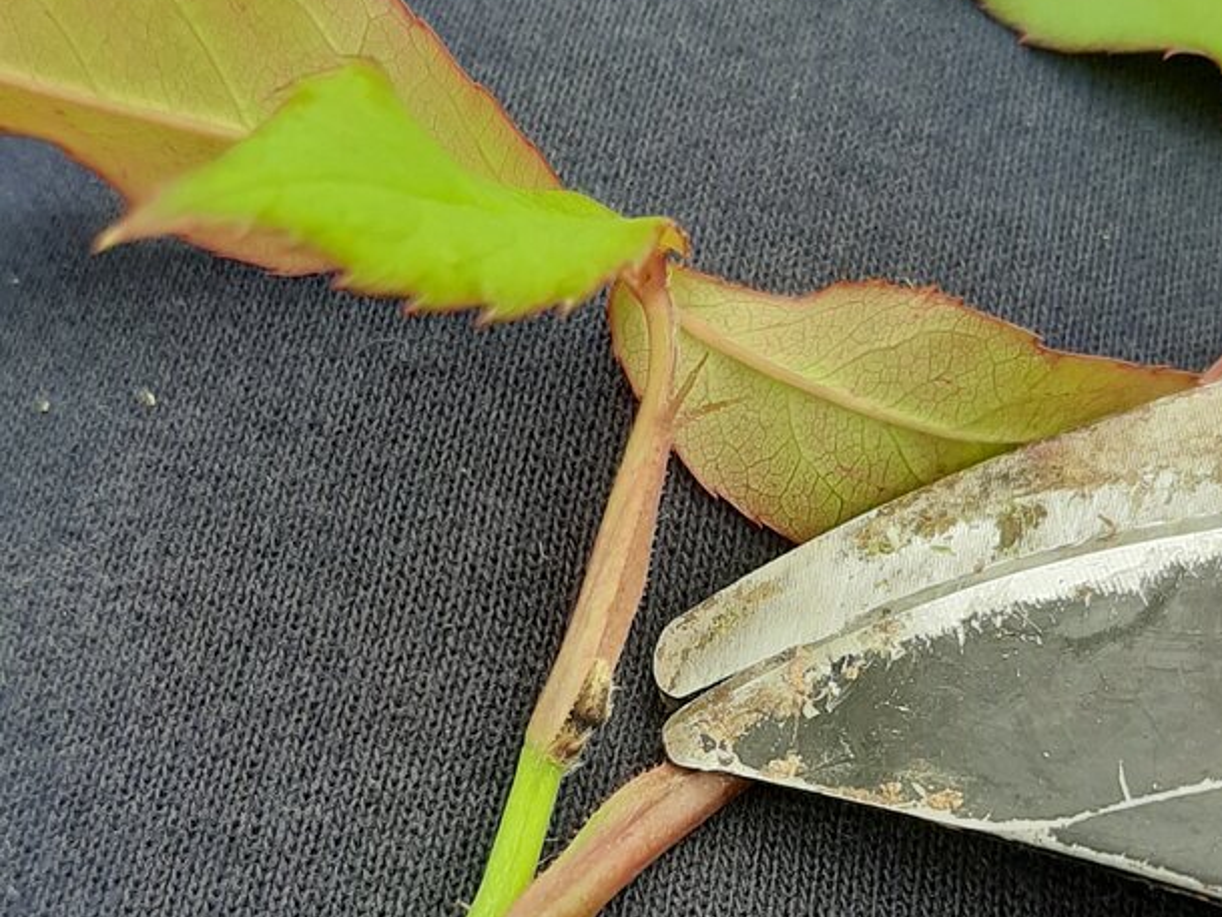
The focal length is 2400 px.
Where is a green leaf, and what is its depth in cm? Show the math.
Location: (859, 390)
Edge pixels: (633, 384), (1186, 384)
Size in pixels = 1186 − 633 = 553 px
Actual size ≈ 2.8 cm
Distance from the camera = focal length × actual size / size in pixels = 2400 × 2.8 / 553 = 12.2 cm
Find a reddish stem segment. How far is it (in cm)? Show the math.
Location: (615, 548)
Edge pixels: (566, 765), (663, 259)
Size in pixels = √((663 − 566)² + (765 − 259)²) = 515 px
Actual size ≈ 2.5 cm
Distance from the camera = focal length × actual size / size in pixels = 2400 × 2.5 / 515 = 11.7 cm
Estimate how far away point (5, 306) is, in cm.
13.5
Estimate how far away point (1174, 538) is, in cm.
11.6
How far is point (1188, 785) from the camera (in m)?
0.12
